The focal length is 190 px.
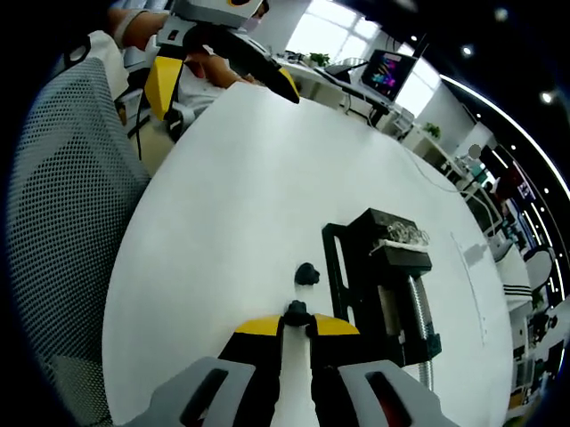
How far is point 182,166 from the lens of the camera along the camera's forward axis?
0.17 meters

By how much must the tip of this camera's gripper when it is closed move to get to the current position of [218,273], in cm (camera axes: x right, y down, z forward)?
(-5.9, -2.7, 0.2)

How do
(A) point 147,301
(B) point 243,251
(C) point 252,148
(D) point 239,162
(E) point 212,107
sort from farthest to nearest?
1. (E) point 212,107
2. (C) point 252,148
3. (D) point 239,162
4. (B) point 243,251
5. (A) point 147,301

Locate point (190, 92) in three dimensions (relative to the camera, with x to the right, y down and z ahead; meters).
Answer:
(-0.440, -0.568, 0.559)

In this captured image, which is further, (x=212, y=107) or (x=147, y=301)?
(x=212, y=107)

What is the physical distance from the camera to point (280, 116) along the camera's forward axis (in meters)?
0.33

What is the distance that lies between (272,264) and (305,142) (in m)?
0.23

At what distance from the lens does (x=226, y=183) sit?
0.589 ft

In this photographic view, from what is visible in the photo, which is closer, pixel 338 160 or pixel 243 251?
pixel 243 251

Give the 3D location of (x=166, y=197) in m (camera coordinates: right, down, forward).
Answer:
(-0.118, -0.027, 0.144)

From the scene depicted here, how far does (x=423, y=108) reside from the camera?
10.546 feet

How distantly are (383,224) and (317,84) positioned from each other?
2.97 metres

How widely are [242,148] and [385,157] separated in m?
0.36

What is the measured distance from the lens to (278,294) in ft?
0.45

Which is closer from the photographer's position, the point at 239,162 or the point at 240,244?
the point at 240,244

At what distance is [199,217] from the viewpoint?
0.484 ft

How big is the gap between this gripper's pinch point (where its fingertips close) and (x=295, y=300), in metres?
0.009

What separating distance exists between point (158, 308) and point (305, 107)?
52.0cm

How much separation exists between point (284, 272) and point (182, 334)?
9.2 cm

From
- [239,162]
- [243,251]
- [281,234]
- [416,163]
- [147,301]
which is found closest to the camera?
[147,301]

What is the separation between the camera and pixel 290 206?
193 mm

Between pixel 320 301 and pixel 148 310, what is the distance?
13.2 centimetres

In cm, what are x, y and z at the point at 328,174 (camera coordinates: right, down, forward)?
(4.8, -7.2, 25.6)

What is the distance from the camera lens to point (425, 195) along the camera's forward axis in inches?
15.78

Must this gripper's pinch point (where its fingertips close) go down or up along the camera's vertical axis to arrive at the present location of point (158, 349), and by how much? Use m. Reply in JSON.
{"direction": "down", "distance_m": 0.019}

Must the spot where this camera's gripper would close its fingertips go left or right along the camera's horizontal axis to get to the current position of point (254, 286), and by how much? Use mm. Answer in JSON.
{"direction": "left", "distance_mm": 33}

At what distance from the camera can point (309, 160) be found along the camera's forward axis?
261 mm
